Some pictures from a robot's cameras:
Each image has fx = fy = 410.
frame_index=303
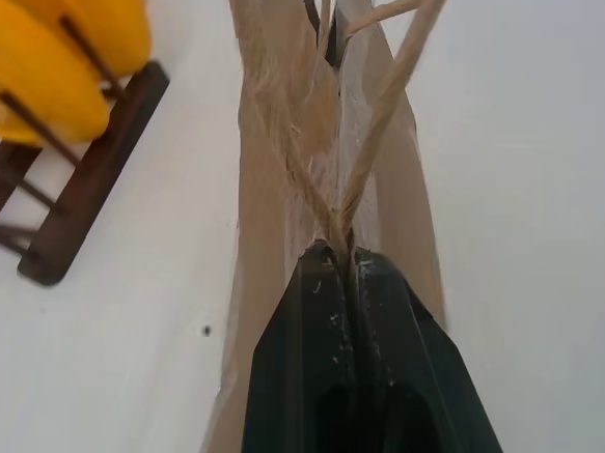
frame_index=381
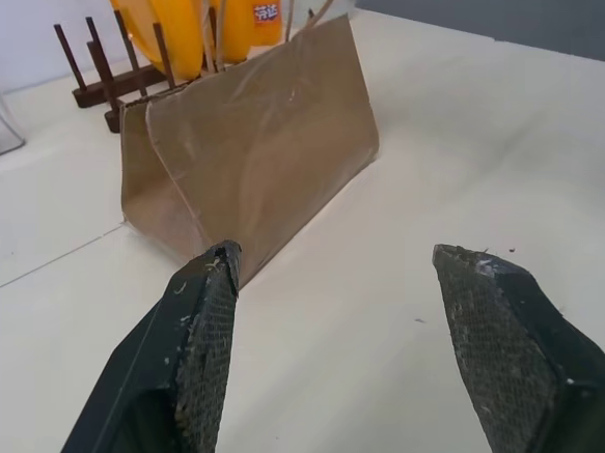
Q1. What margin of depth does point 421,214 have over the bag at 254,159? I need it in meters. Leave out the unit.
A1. 0.049

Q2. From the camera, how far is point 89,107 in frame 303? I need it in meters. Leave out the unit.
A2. 0.275

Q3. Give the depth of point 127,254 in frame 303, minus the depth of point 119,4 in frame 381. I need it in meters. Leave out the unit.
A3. -0.203

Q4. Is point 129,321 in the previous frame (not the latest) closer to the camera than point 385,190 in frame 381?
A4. yes

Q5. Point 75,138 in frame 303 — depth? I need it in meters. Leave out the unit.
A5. 0.307

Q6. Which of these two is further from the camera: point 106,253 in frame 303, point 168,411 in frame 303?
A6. point 106,253 in frame 303

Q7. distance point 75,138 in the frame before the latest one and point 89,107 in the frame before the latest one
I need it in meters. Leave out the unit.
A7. 0.044

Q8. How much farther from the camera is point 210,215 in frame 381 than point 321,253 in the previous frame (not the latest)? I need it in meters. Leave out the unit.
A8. 0.167

